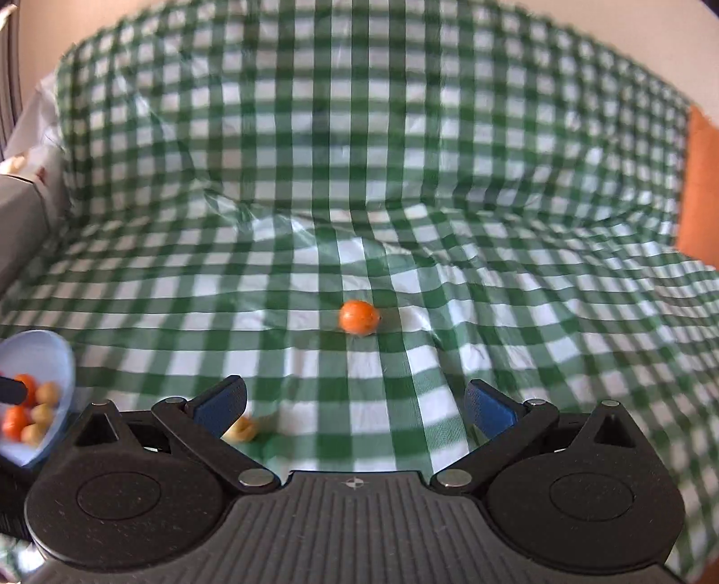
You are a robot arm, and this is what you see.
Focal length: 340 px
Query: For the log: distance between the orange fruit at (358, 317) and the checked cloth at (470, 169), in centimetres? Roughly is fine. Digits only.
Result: 35
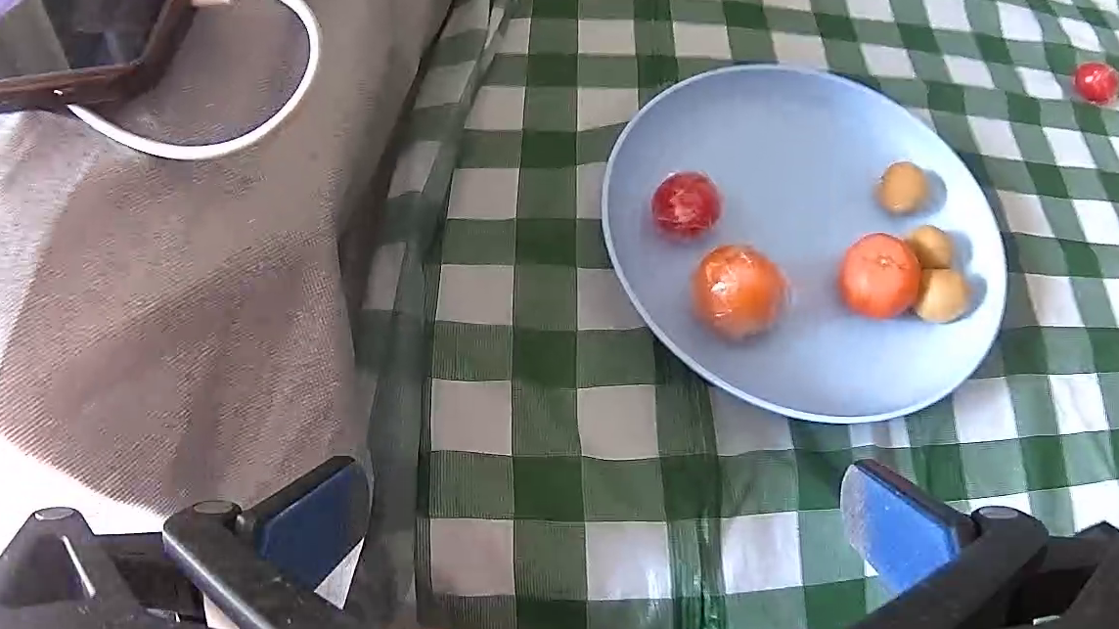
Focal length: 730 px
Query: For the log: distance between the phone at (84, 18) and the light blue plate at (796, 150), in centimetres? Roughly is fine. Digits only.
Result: 32
